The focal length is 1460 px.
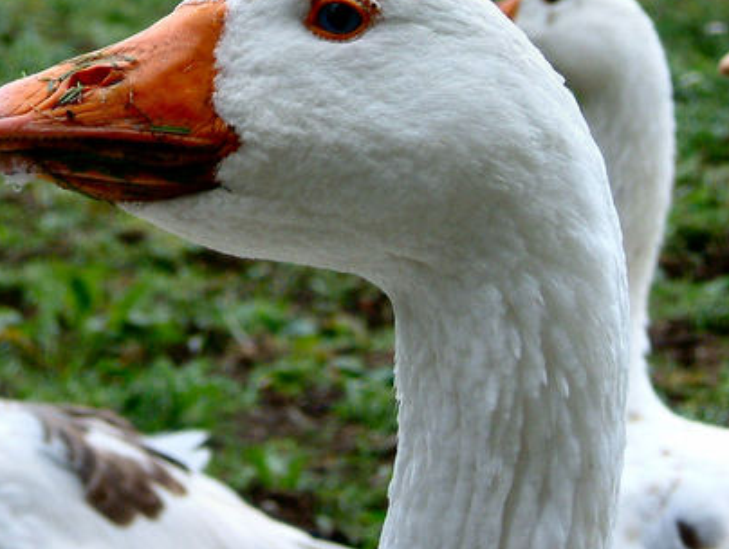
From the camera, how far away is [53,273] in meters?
5.37

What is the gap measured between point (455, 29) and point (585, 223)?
26 centimetres

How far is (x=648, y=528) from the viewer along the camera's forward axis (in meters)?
3.40

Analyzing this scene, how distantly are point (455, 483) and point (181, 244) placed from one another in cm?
427

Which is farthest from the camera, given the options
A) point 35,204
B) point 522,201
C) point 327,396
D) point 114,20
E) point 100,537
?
point 114,20

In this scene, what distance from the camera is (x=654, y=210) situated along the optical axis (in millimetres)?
4008

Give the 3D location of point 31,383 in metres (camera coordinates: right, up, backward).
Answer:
(-1.12, -0.36, -4.99)

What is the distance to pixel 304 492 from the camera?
4.57m

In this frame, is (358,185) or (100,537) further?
(100,537)

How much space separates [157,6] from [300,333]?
3.08 metres

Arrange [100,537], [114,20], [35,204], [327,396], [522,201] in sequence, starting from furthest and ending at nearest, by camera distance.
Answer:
[114,20]
[35,204]
[327,396]
[100,537]
[522,201]

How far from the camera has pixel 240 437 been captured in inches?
188

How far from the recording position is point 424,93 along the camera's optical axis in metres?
1.55

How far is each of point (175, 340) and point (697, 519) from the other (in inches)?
89.8

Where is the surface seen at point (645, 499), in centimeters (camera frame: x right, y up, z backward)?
(66, -52, -344)

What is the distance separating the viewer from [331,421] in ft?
15.9

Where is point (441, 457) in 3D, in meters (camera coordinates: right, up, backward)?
(0.09, -0.21, -1.67)

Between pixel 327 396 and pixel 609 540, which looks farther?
pixel 327 396

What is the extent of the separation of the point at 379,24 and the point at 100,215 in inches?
182

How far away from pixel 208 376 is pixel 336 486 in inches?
27.5

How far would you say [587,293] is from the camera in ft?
5.26

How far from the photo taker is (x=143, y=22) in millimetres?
7461

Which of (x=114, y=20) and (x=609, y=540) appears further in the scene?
(x=114, y=20)
